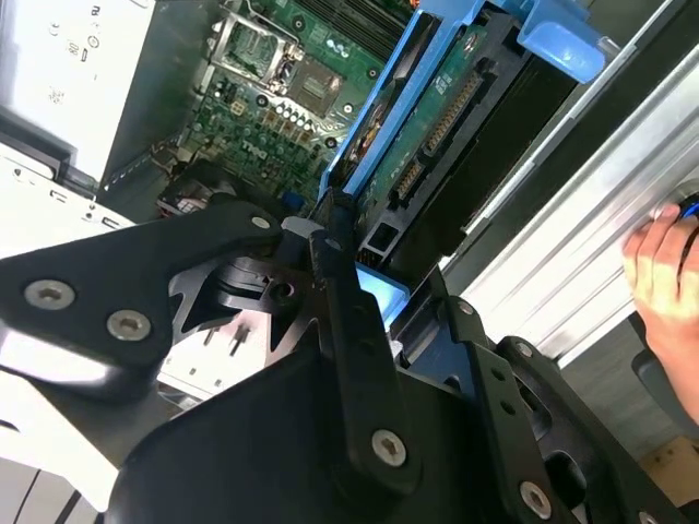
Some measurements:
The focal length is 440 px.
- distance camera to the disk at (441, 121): 117 millimetres
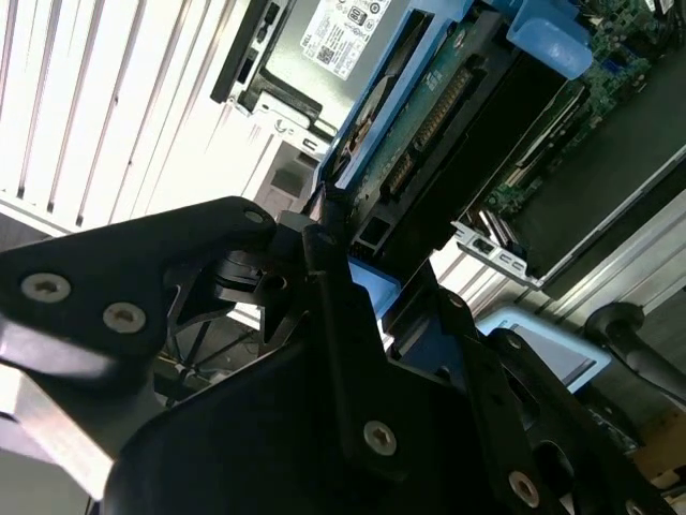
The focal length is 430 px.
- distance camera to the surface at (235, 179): 546 millimetres
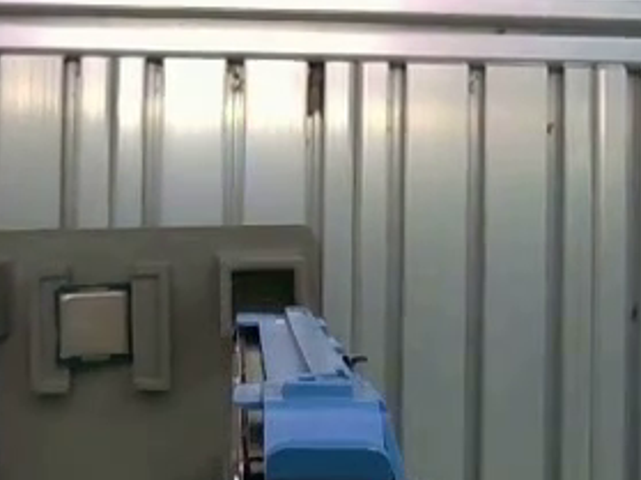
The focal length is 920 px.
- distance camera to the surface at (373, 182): 452 millimetres
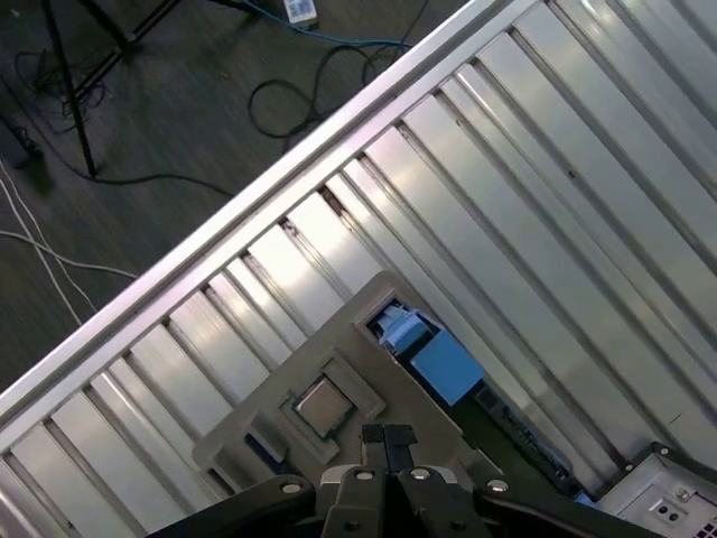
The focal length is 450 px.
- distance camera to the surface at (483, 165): 353 millimetres
